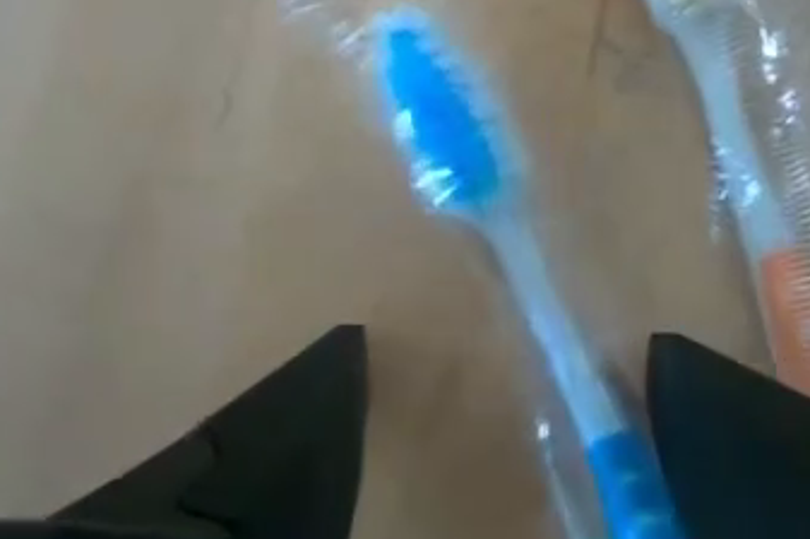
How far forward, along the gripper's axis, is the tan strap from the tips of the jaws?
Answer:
This photo doesn't show any tan strap.
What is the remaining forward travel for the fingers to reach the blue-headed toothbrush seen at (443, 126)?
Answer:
About 0.008 m.
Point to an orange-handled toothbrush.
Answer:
(722, 83)
